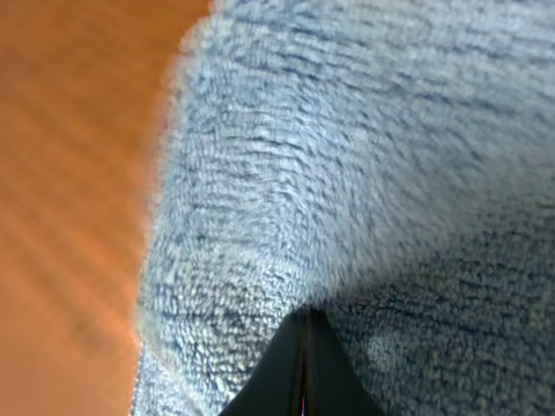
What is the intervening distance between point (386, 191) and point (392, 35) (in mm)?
36

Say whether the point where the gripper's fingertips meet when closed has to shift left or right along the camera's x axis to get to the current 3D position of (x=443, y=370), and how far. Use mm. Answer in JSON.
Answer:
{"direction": "right", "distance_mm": 33}

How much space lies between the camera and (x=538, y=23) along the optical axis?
0.073 meters

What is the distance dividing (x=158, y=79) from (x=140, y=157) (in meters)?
0.024

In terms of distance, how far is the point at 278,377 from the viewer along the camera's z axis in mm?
62

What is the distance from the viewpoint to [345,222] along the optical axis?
0.297 ft

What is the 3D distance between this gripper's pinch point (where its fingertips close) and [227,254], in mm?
31

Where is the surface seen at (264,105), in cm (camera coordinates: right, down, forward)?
(-0.3, -2.7, 9.8)

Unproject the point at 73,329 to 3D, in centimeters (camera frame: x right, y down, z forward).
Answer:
(-7.2, 4.3, 13.7)

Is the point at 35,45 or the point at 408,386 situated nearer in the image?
the point at 408,386

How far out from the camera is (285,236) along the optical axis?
0.097 m

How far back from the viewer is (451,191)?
0.082m

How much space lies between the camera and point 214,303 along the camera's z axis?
0.350 feet

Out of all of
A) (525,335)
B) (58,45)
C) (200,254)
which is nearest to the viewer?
(525,335)

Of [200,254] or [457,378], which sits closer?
[457,378]

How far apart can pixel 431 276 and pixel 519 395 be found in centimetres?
3.2

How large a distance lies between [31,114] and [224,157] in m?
0.083

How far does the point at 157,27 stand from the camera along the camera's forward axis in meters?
0.113

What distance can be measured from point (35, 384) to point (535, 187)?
0.178m

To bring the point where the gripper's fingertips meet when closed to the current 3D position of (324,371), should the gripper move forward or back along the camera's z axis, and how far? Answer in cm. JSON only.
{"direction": "back", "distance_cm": 3.1}

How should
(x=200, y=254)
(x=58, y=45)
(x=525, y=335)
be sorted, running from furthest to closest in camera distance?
(x=58, y=45) > (x=200, y=254) > (x=525, y=335)

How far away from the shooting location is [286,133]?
95 mm

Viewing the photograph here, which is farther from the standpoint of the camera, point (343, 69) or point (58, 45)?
point (58, 45)

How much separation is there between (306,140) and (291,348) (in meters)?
0.049

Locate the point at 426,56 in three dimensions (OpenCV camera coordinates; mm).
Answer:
(34, -34, 82)

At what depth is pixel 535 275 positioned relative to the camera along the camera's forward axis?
78mm

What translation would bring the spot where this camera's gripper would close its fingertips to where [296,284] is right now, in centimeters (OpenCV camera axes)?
(-0.1, -1.5, 0.2)
